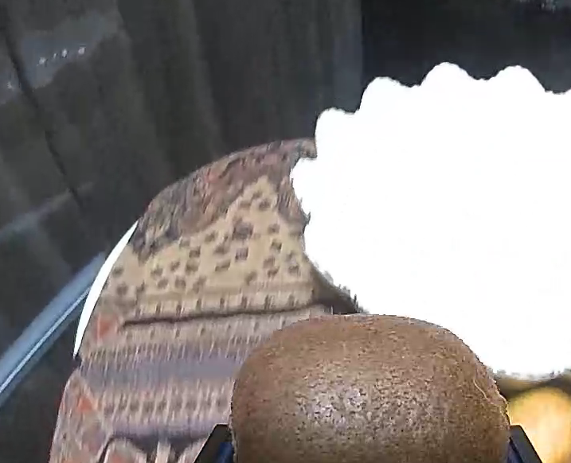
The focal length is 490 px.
Determine whether the surface at (518, 354) is positioned farther from the camera than the surface at (372, 264). True or false?
Answer:
false
Quick check: how far is the surface at (355, 105) from the surface at (448, 190), in centimetres? Use a full sentence.
Answer:
In the real scene, the surface at (355, 105) and the surface at (448, 190) are separated by 35 centimeters, point to point.
Estimate the distance between the camera and the surface at (355, 105). Report lengths in centimetres. Use a full sentence.
Answer:
The photo places the surface at (355, 105) at a depth of 68 centimeters.
Estimate the camera's range to the surface at (78, 7). Report lengths in centimetres. Use a full sentence.
Answer:
The z-distance from the camera to the surface at (78, 7) is 34 centimeters.
Need depth of the surface at (461, 192) from the camera. Report lengths in centimetres. Use a full sentence.
Answer:
The distance between the lens and the surface at (461, 192) is 36 centimeters.
Estimate depth: the surface at (448, 190). Report lengths in centimetres. Use a full sentence.
Answer:
From the viewpoint of this photo, the surface at (448, 190) is 36 centimeters away.
